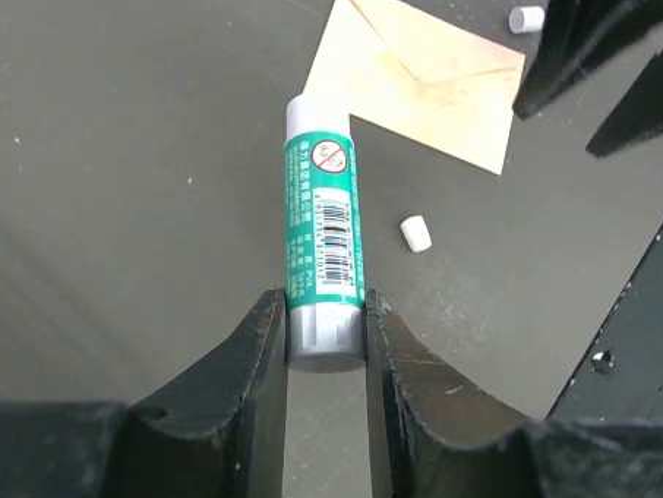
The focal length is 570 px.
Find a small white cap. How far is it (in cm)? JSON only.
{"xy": [414, 232], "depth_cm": 39.2}
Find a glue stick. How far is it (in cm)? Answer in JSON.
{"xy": [321, 207], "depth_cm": 14.7}
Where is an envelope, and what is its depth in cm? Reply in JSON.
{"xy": [409, 72], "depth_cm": 43.3}
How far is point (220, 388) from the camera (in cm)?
8.7
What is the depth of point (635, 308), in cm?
43.0
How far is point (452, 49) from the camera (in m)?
0.45
